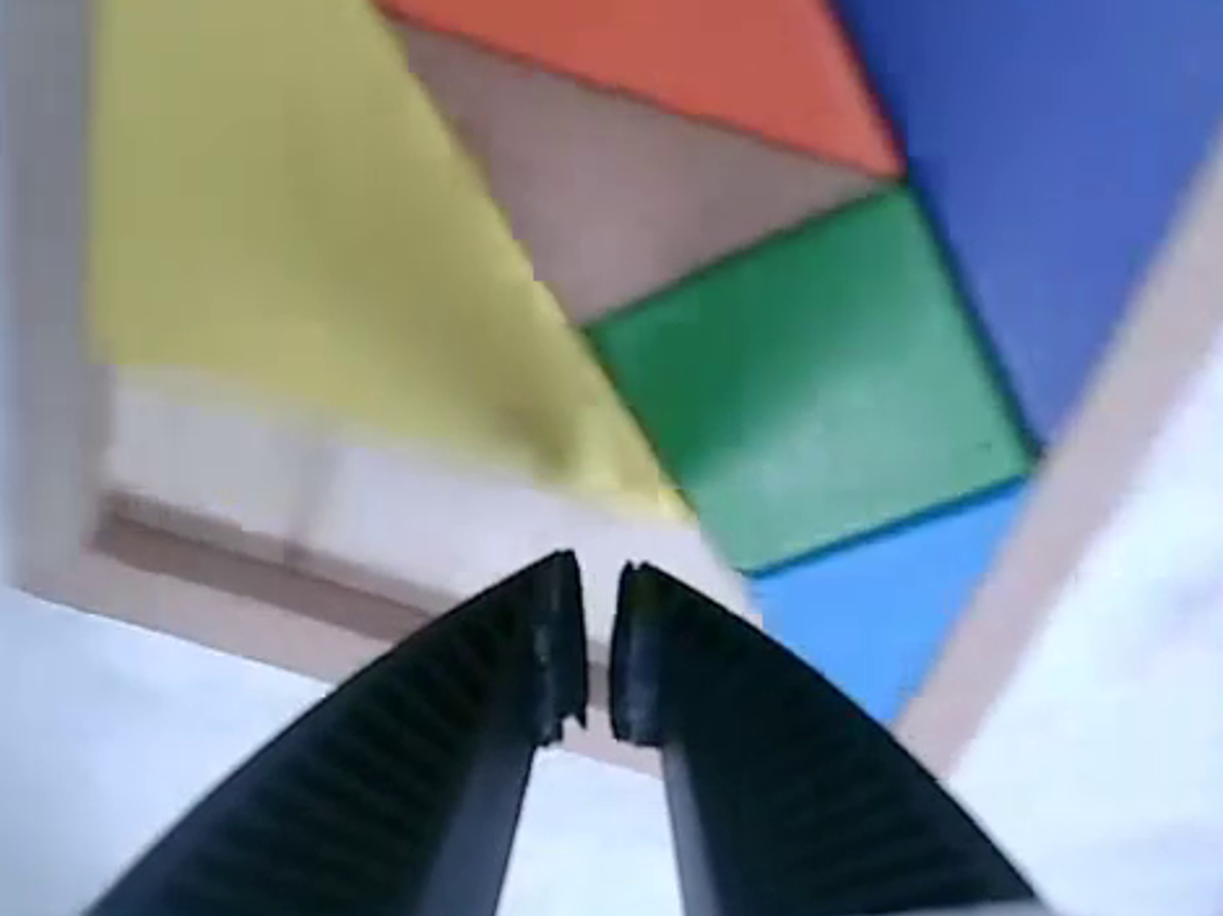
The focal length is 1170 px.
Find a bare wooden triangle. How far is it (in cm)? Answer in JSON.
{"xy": [604, 188], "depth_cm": 12.6}
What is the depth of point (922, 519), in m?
0.142
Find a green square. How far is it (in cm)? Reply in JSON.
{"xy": [813, 376], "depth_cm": 13.4}
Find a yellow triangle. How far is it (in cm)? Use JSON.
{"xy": [266, 188], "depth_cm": 13.0}
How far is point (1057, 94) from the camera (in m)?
0.117
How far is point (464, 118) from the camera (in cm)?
12.4
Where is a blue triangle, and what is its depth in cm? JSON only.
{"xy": [1034, 136], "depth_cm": 11.9}
